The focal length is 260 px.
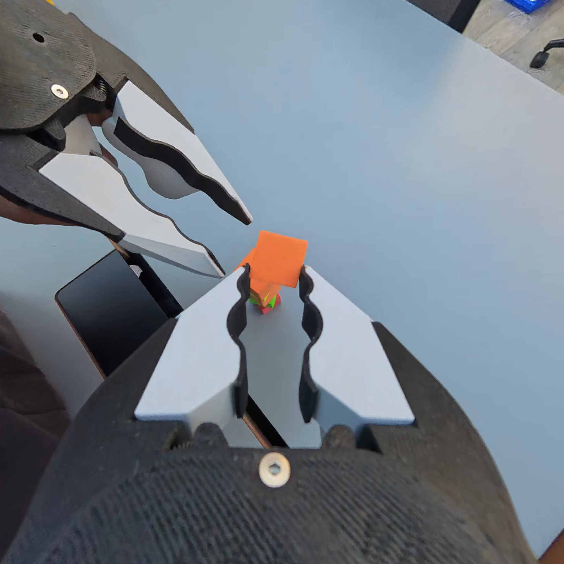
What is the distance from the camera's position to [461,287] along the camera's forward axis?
1.002 feet

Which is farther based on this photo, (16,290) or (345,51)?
(345,51)

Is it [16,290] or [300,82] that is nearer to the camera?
[16,290]

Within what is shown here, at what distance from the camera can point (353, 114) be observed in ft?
1.26

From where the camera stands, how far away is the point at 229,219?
0.34 m

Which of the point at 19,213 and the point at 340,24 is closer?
the point at 19,213

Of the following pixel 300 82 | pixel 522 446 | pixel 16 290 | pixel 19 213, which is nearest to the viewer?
pixel 19 213

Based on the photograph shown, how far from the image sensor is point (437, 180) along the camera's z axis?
1.142ft

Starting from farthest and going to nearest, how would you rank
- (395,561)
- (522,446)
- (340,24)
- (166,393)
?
(340,24) → (522,446) → (166,393) → (395,561)

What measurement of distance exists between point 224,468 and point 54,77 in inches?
6.68

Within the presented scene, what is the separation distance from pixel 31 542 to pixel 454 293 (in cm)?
35.7

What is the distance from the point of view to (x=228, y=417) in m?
0.07

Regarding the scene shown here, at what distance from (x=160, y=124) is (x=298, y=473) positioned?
17.6 centimetres

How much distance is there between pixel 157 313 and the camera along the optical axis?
1.009ft

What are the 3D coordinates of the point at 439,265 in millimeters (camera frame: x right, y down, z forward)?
(187, -19, 314)

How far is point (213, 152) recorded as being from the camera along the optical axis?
373 millimetres

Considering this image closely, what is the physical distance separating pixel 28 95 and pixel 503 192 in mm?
451

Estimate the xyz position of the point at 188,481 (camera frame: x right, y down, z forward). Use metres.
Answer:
(-0.018, 0.037, 0.046)

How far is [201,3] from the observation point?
18.31 inches

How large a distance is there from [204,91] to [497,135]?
0.42m

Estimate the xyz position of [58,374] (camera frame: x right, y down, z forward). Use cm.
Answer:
(-26.0, 10.9, 29.0)

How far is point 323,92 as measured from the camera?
0.40 meters

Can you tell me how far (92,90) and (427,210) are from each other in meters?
0.35
